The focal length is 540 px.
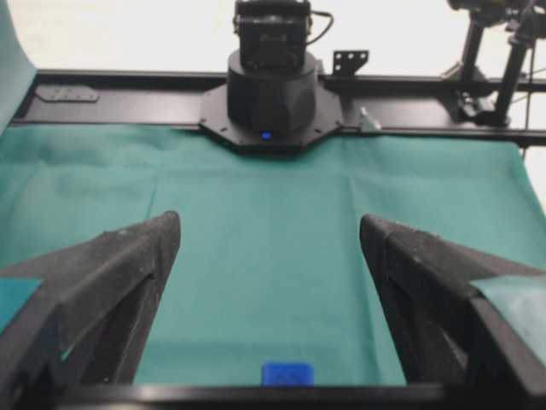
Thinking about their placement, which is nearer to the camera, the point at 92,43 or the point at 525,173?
the point at 525,173

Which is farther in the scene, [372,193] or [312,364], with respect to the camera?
[372,193]

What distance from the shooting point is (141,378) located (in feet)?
1.49

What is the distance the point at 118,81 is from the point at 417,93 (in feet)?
1.62

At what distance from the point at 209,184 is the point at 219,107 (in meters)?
0.16

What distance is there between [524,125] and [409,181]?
249 mm

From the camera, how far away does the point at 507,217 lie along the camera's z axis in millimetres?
631

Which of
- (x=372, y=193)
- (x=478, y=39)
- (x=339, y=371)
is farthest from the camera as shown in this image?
(x=478, y=39)

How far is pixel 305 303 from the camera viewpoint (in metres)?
0.52

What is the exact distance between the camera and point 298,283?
54.5cm

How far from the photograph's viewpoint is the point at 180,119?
0.80 metres

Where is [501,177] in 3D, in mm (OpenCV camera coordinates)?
(305, -31, 695)

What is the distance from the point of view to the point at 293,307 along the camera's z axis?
1.707 feet

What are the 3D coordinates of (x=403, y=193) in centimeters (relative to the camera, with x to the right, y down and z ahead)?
(17.2, -1.0, 66.5)

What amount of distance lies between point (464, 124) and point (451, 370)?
758mm

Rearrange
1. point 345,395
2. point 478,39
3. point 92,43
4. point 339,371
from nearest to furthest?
point 345,395
point 339,371
point 478,39
point 92,43

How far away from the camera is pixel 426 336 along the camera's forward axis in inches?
4.88

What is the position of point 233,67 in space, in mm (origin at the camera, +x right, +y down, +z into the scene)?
(-40, -179, 722)

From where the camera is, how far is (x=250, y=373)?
1.516 ft

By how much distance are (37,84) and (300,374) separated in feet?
2.31

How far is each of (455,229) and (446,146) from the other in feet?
0.56

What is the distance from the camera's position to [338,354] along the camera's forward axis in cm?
47.7
